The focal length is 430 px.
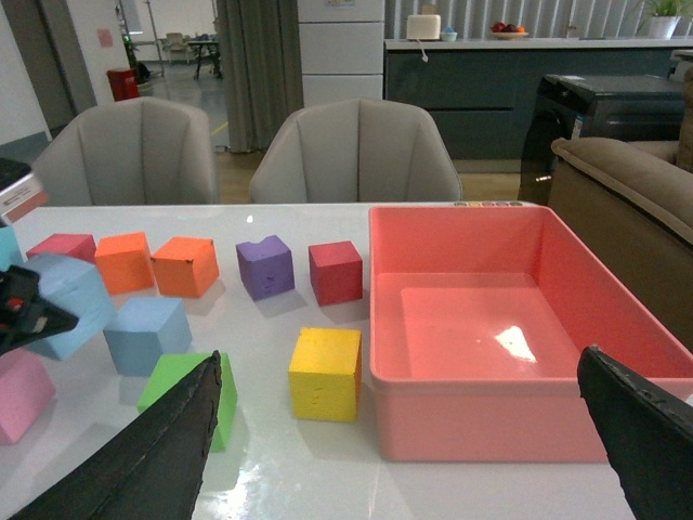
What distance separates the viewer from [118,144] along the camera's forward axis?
1106mm

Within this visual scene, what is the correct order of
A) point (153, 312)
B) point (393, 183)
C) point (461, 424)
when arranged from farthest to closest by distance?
point (393, 183) → point (153, 312) → point (461, 424)

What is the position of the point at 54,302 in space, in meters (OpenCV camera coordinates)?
(-0.234, 0.030, 0.341)

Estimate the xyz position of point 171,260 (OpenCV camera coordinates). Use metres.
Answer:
(-0.231, -0.006, 0.564)

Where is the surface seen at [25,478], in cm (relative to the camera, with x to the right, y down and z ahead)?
(-27.5, 18.2, 36.5)

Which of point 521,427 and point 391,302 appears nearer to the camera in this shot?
point 521,427

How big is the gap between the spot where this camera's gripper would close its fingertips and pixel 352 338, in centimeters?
31.3

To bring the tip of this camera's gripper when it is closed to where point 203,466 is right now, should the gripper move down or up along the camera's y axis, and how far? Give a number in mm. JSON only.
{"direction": "down", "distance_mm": 20}

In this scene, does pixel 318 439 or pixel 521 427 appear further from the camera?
pixel 318 439

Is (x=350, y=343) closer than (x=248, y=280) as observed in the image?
Yes

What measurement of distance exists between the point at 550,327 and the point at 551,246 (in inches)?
4.29

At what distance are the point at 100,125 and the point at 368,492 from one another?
1.135 metres

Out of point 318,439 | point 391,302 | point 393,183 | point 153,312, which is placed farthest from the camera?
point 393,183

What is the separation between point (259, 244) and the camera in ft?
1.935

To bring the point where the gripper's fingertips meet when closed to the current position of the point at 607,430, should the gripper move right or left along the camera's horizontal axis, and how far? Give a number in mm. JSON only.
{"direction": "right", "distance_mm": 46}

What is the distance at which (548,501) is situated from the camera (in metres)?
0.337

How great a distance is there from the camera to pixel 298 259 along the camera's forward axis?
0.682 metres

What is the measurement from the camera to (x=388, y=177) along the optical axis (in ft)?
3.463

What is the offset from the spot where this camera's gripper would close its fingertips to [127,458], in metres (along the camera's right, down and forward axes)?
(-0.043, 0.008, -0.032)

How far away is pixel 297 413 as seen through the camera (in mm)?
407

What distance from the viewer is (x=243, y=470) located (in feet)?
1.206

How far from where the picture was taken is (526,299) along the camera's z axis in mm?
570

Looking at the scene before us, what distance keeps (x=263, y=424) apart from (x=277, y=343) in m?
0.117

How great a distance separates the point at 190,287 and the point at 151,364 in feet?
0.497

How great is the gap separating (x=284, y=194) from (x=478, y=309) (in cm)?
61.0

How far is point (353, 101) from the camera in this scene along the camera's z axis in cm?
106.5

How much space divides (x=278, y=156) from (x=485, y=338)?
0.689 meters
